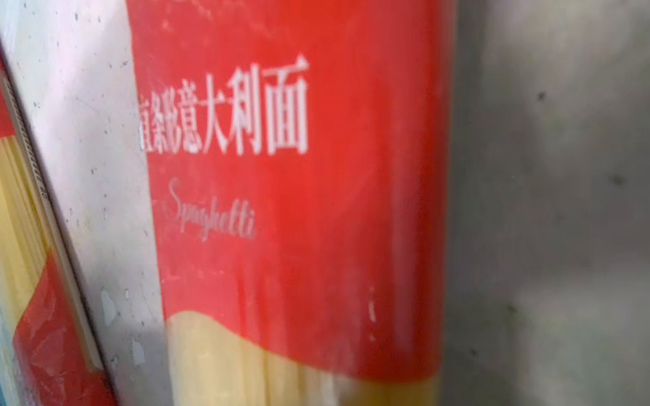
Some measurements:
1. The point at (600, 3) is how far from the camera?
65 millimetres.
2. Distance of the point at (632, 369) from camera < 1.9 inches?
No.
